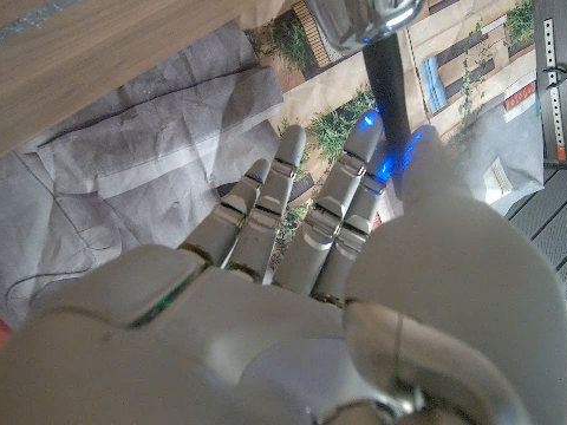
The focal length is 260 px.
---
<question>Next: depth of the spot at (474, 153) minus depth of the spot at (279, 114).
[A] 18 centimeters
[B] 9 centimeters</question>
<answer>A</answer>
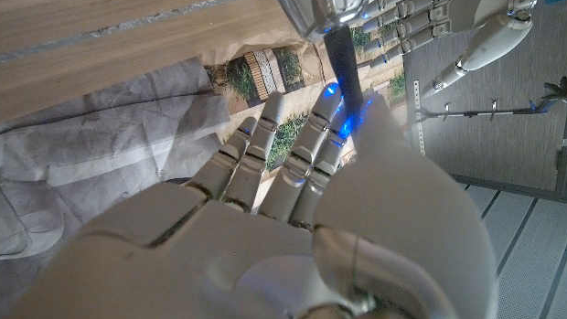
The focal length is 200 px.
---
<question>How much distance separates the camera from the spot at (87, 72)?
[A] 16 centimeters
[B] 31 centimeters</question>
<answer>B</answer>
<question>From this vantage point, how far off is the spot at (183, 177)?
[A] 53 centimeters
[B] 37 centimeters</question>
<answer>A</answer>
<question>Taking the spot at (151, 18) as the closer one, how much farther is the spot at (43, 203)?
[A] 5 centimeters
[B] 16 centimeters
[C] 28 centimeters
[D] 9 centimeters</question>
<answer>B</answer>
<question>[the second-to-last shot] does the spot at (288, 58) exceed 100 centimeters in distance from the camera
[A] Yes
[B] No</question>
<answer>B</answer>
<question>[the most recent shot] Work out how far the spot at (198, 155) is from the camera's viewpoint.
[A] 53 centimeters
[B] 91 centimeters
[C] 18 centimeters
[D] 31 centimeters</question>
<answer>A</answer>
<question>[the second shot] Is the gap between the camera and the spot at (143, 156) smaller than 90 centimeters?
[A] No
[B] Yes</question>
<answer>B</answer>
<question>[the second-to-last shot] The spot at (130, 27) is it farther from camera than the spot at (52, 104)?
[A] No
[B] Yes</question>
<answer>A</answer>
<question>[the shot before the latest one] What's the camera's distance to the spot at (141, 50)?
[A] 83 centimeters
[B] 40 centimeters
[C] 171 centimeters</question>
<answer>B</answer>
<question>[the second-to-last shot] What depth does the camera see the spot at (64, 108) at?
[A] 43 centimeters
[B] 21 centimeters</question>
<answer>A</answer>
